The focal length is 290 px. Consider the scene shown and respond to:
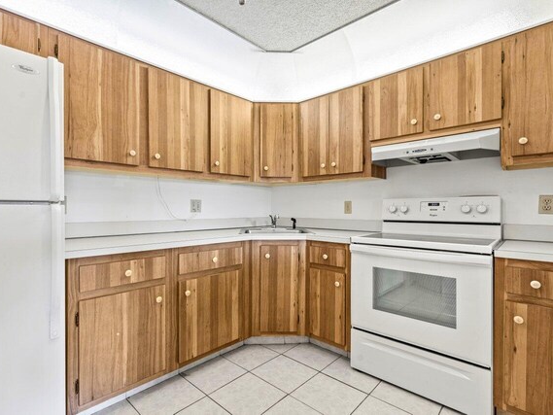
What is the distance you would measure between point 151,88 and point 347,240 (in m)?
1.79

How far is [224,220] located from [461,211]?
1996 millimetres

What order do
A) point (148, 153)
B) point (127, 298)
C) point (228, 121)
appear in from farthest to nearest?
point (228, 121)
point (148, 153)
point (127, 298)

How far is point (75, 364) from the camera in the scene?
1476 mm

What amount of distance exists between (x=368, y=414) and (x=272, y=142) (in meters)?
2.18

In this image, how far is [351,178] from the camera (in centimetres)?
247

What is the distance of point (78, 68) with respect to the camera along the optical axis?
167 cm

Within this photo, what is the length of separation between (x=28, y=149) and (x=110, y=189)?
972 millimetres

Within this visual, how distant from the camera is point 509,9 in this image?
187 centimetres

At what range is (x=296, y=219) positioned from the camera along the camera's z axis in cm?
315

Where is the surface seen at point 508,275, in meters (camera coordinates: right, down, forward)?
(1.24, 0.36, 1.59)

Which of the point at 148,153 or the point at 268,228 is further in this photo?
the point at 268,228

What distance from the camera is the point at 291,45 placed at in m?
2.68

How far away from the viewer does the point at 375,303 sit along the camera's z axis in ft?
6.71

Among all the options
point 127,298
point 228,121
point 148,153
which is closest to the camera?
point 127,298

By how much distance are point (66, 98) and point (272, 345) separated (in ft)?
7.61

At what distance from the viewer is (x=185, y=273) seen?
1971mm

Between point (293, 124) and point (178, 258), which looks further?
point (293, 124)

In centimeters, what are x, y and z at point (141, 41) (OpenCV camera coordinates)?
(-102, -126, 215)

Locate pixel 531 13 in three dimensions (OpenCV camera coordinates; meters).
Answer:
(1.53, -1.17, 1.80)

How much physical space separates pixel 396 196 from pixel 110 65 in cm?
233

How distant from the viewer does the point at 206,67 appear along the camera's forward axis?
2.60m

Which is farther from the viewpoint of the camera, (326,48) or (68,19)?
(326,48)
